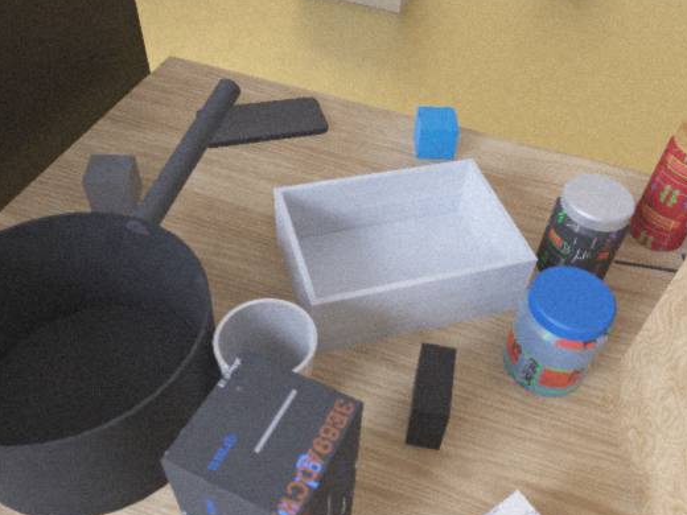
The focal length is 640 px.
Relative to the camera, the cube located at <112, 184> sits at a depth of 0.647 m.
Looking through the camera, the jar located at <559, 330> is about 0.476 m away.
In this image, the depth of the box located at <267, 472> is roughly 0.297 m.
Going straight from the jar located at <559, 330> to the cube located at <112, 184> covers 0.447 m.
